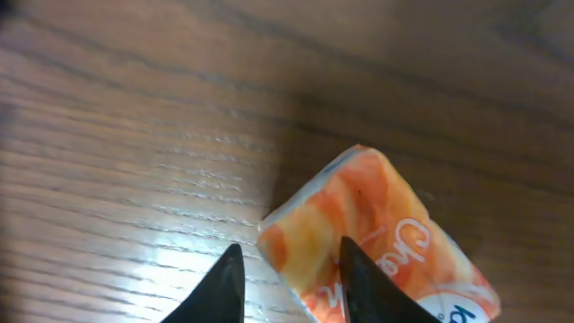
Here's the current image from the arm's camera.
Seen from my wrist camera, is the snack bag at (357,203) above or below my line, and how far? Give it in cm. Digits only. Positive means down.

-2.1

Give the lateral move that would center the gripper on the snack bag. Give it in cm. Digits only. Use signs: + is right.

2.3

how far is the snack bag in front of gripper along the direction its pointing
Give it in cm. Digits only.

0.6

